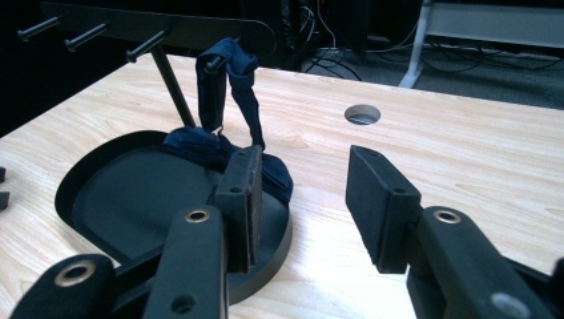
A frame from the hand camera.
depth to the point at (383, 299) = 9 inches
sensor-to-point at (149, 169) distance = 15 inches
the point at (436, 39) distance from viewpoint = 68 inches
the point at (544, 142) z distance from camera = 13 inches
the point at (379, 80) depth = 64 inches
